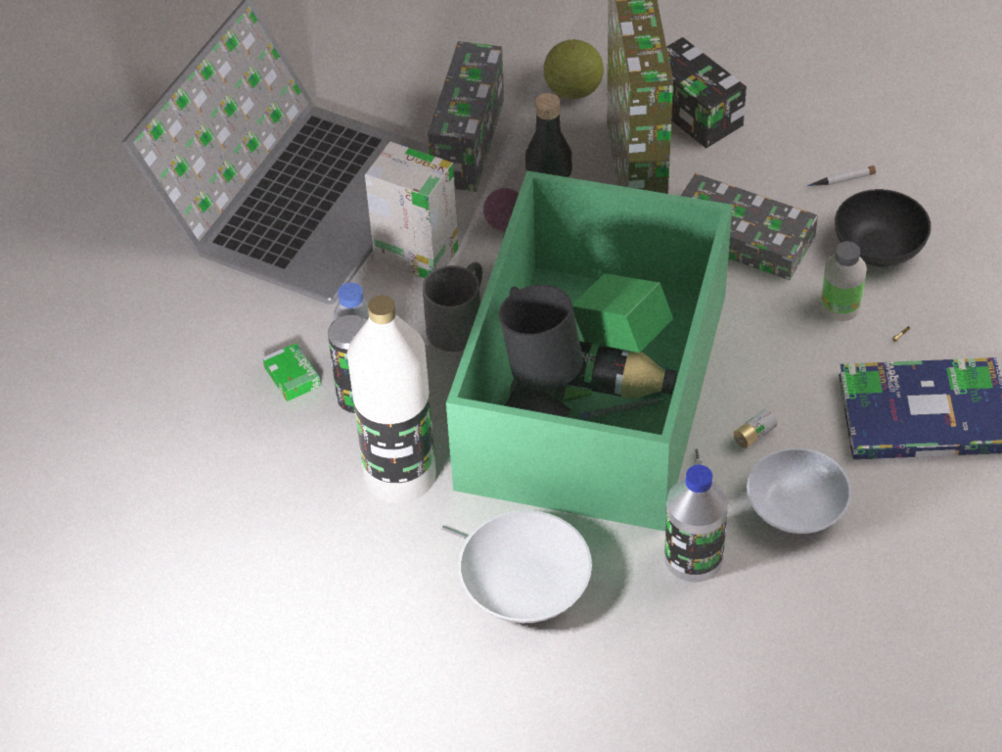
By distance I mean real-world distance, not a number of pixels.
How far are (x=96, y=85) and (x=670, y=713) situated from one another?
128.5 cm

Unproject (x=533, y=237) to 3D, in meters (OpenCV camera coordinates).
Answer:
(0.042, -0.177, 2.824)

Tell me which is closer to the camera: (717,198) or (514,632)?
(514,632)

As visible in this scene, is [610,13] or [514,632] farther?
[610,13]

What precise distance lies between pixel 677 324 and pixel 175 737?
0.83 meters

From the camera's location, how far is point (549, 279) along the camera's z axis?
9.386 feet

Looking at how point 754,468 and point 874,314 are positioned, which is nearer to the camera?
point 754,468

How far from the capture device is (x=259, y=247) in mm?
2899

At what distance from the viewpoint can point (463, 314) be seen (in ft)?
9.00

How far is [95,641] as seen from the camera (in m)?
2.53

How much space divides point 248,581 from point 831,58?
1158 mm

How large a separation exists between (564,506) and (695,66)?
71.7 centimetres

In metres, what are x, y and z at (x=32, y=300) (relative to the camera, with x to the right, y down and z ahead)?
(-0.610, -0.099, 2.869)

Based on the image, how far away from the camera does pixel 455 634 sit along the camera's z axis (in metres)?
2.53

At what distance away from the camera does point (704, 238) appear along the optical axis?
108.28 inches

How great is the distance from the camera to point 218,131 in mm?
2923

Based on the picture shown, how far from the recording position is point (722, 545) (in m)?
2.54
